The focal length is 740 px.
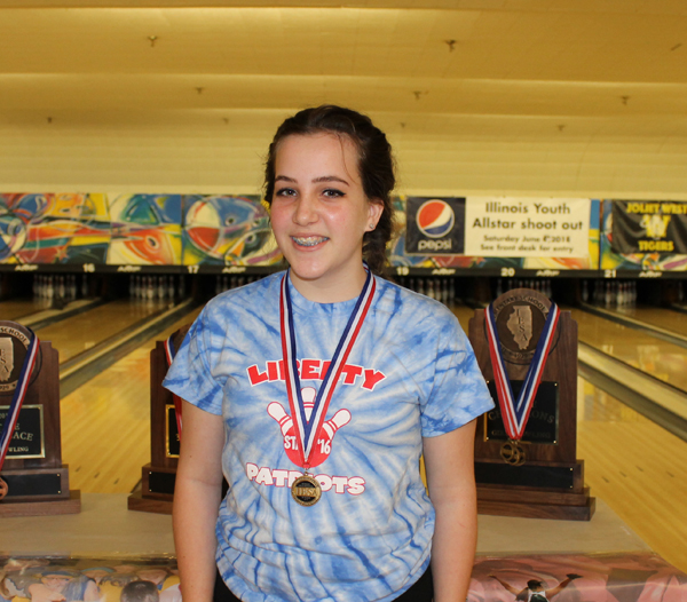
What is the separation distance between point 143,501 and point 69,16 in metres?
3.37

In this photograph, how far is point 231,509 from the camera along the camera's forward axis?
1069 millimetres

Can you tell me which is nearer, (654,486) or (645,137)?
(654,486)

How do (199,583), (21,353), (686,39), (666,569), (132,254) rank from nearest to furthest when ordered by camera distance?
(199,583), (666,569), (21,353), (686,39), (132,254)

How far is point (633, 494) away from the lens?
2.73 meters

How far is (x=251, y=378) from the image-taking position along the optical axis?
3.39 ft

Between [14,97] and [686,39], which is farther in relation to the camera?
[14,97]

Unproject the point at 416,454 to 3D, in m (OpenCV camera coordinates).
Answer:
(0.11, 0.22, 1.07)

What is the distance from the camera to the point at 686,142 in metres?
8.06

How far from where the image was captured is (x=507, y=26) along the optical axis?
14.3 feet

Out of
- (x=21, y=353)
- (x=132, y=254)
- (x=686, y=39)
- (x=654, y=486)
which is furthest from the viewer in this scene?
(x=132, y=254)

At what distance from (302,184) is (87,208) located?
7.13 meters

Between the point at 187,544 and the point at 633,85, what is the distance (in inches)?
230

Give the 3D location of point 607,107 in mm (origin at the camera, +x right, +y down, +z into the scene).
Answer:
(2370, -1743, 6625)

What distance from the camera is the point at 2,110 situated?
7.00 metres

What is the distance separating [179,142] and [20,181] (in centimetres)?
180

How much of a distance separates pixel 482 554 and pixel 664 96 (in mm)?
5687

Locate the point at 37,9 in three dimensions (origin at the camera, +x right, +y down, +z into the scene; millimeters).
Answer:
(-1723, -1639, 4148)

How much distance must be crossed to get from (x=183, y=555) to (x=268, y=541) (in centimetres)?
17

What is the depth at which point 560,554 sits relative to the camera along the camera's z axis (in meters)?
1.69

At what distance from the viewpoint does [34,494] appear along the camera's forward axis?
6.32 feet

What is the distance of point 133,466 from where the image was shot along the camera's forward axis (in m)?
3.03
